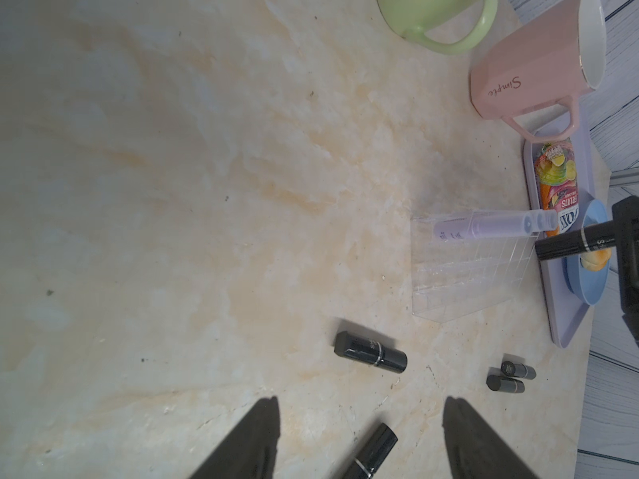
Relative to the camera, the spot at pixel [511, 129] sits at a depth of 36.2 cm.
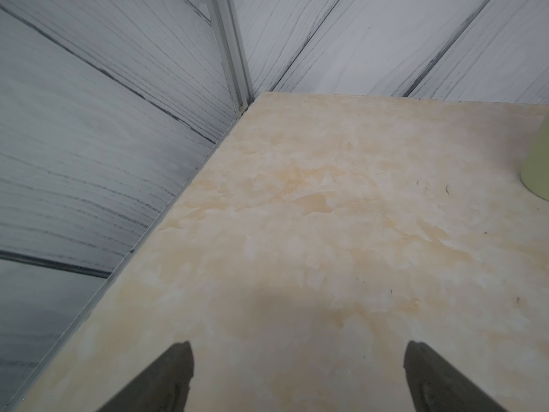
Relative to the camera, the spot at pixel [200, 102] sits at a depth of 35.7 cm.
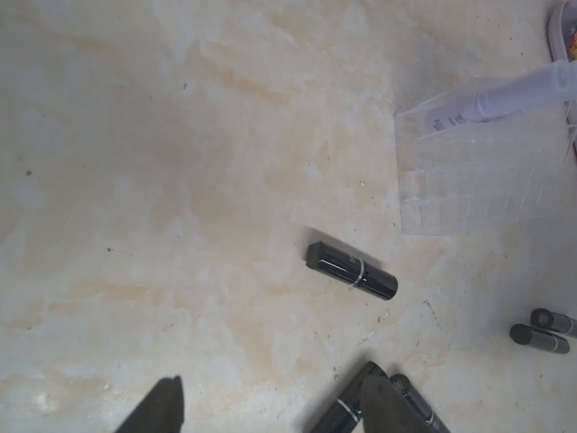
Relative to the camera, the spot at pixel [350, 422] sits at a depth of 22.2 cm.
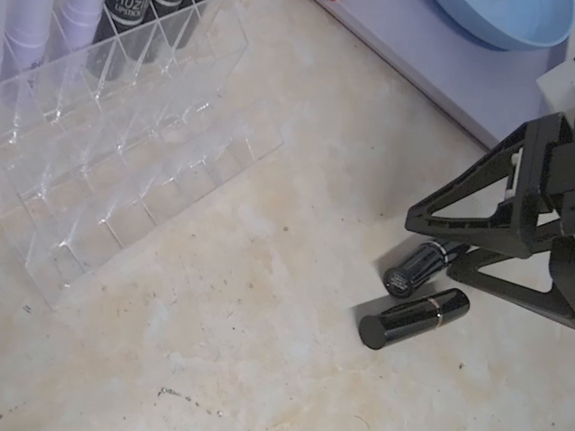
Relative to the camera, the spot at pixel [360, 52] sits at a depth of 41.3 cm.
